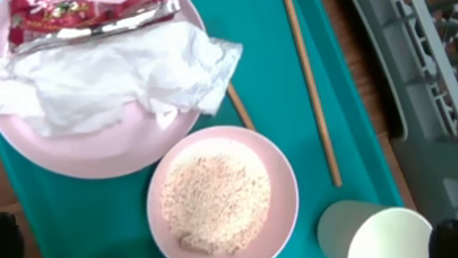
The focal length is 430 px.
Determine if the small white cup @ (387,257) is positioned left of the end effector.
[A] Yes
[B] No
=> B
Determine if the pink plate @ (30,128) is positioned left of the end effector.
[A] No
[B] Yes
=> B
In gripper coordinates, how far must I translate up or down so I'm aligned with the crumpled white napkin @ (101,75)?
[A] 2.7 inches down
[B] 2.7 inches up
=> A
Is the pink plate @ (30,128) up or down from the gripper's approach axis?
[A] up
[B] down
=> B
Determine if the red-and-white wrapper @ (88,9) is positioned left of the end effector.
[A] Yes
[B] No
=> A
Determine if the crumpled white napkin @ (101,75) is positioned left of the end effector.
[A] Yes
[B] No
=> A
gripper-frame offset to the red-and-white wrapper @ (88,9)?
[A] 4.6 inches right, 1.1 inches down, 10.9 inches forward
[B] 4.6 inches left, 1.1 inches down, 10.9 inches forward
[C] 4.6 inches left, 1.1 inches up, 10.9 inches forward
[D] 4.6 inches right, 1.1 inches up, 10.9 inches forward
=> B
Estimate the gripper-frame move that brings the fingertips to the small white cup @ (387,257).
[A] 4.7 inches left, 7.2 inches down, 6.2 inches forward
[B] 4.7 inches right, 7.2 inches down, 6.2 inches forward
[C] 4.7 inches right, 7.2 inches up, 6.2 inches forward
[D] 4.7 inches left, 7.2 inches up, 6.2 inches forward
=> B
